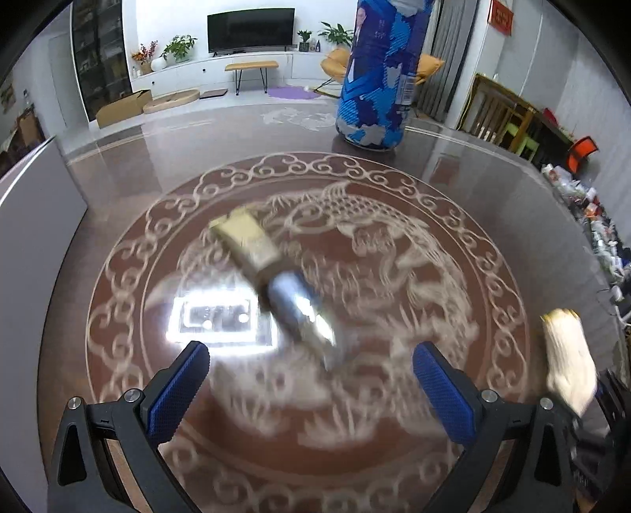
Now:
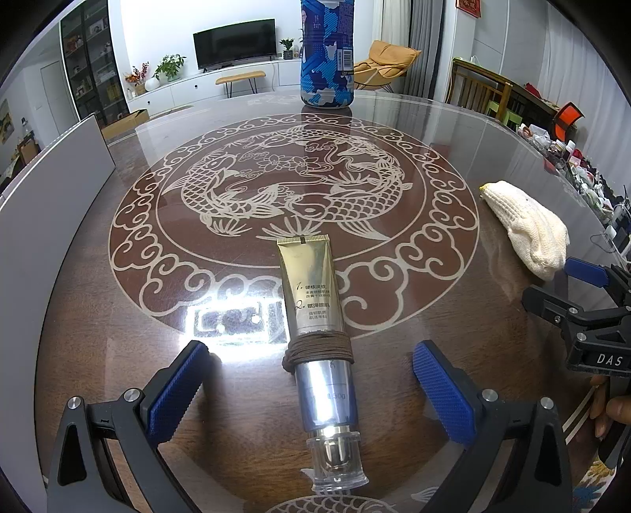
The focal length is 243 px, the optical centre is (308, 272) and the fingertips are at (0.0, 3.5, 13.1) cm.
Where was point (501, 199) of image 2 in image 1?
[558, 343]
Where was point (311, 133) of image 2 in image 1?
[356, 205]
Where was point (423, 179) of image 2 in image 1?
[486, 310]
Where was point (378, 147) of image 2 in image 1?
[440, 246]
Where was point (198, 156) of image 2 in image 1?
[194, 226]
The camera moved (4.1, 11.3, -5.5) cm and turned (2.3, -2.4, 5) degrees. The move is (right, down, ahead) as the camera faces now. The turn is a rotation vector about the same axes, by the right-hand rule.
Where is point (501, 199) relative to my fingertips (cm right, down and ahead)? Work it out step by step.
Same point in image 1: (558, 343)
Lens distortion: too large to triangulate
Depth ≈ 15.9 cm
Right of the camera ≈ 17.3 cm
Down from the camera ≈ -6.6 cm
Offset = (right, down, depth) - fingertips = (17.3, -6.6, 15.9) - (0.0, 3.5, 13.1) = (17.3, -10.1, 2.8) cm
Would the fingertips close on that exact spot? no
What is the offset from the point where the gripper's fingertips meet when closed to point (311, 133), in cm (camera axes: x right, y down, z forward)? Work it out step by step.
Same point in image 1: (356, 205)
Lens distortion: too large to triangulate
Depth ≈ 25.7 cm
Right of the camera ≈ 0.4 cm
Down from the camera ≈ -16.7 cm
Offset = (right, down, depth) - fingertips = (0.4, -16.7, 25.7) - (0.0, 3.5, 13.1) = (0.4, -20.2, 12.6) cm
Would the fingertips close on that exact spot? no
